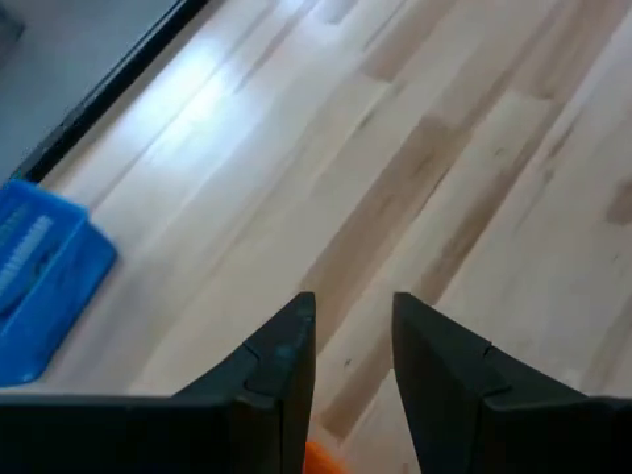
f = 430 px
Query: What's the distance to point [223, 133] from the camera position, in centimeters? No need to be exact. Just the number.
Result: 40
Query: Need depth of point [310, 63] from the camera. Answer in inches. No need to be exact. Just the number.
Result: 16
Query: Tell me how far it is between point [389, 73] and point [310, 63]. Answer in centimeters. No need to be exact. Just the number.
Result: 8
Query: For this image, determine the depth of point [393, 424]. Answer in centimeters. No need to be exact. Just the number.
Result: 25
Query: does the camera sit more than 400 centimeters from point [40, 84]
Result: No.
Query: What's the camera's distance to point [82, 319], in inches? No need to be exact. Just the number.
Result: 14
